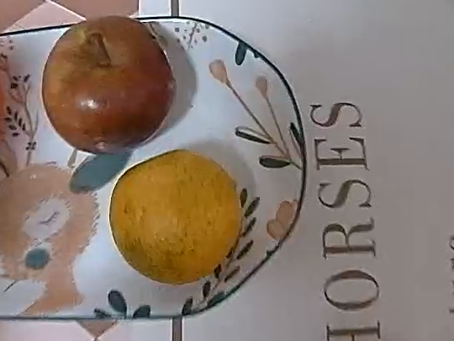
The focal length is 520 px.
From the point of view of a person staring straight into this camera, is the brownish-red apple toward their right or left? Right.
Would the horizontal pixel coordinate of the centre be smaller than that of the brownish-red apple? No.
